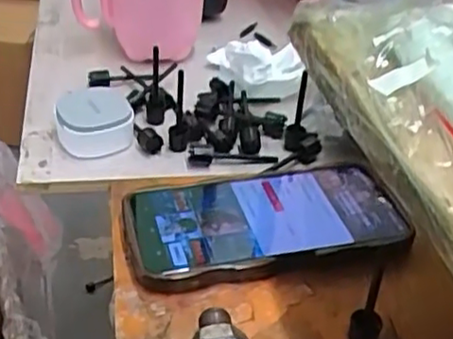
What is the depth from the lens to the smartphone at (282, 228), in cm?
40.3
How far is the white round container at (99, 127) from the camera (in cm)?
49.1
